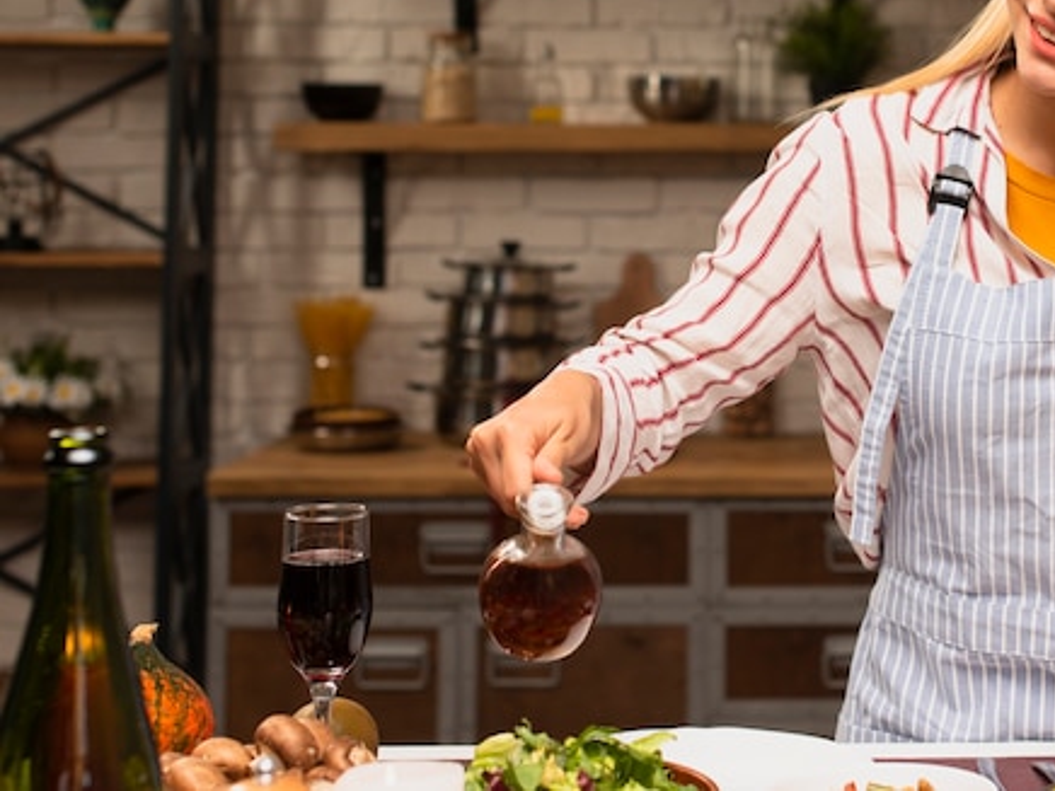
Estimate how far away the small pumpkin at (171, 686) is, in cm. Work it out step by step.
Edges: (152, 622), (190, 752)
True size ≈ 10.1 cm
Size in the image = sqrt((190 - 152)^2 + (752 - 622)^2) = 135 px
Focal length ≈ 2050 px
Depth = focal length * true size / size in the image = 2050 * 10.1 / 135 = 153.4 cm
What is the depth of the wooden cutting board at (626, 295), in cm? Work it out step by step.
Edges: (649, 254), (597, 335)
True size ≈ 21.4 cm
Size in the image = sqrt((649 - 597)^2 + (335 - 254)^2) = 96 px
Depth = focal length * true size / size in the image = 2050 * 21.4 / 96 = 457.0 cm
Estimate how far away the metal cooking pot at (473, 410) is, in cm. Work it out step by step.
Edges: (409, 384), (538, 382)
True size ≈ 26.7 cm
Size in the image = sqrt((538 - 409)^2 + (384 - 382)^2) = 129 px
Depth = focal length * true size / size in the image = 2050 * 26.7 / 129 = 424.3 cm
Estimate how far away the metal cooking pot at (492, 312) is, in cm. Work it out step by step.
Edges: (430, 298), (573, 303)
True size ≈ 30.0 cm
Size in the image = sqrt((573 - 430)^2 + (303 - 298)^2) = 143 px
Depth = focal length * true size / size in the image = 2050 * 30.0 / 143 = 430.1 cm
